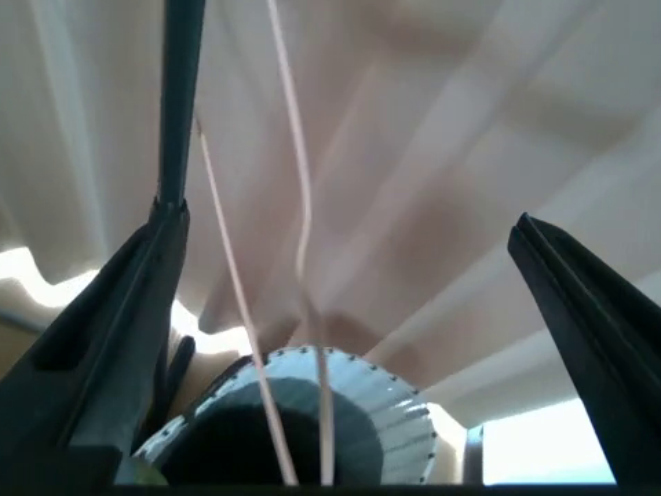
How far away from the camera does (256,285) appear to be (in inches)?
34.53

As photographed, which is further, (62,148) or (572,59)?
(62,148)

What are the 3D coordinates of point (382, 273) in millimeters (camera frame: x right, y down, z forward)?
(87, 43, 760)

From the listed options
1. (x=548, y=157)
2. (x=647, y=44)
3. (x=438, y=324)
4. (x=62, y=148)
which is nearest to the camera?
(x=647, y=44)

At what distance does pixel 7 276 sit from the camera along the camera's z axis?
1.03 metres

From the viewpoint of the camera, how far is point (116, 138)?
0.57 meters

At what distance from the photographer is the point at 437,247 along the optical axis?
67.0cm

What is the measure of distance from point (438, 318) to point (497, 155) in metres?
0.43

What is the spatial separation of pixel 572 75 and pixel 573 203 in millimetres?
184

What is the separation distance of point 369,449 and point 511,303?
38.9cm

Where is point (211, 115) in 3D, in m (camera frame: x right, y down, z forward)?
(-0.143, -0.160, 0.536)

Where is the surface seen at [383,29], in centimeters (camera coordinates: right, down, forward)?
(4.7, -19.4, 39.8)

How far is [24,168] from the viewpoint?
0.70 m

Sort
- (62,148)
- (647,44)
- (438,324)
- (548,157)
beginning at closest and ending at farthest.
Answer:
(647,44) → (548,157) → (62,148) → (438,324)

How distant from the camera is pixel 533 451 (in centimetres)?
102.4

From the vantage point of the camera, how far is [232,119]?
53.2cm

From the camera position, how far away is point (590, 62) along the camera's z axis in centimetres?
39.2

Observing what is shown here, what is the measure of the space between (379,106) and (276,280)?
1.499 ft

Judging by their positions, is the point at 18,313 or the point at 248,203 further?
the point at 18,313

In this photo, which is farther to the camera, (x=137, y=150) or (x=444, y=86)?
(x=137, y=150)

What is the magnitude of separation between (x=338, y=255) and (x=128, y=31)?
1.396 feet

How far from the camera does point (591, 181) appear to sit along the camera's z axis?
1.661ft

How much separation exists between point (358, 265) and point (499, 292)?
0.771ft
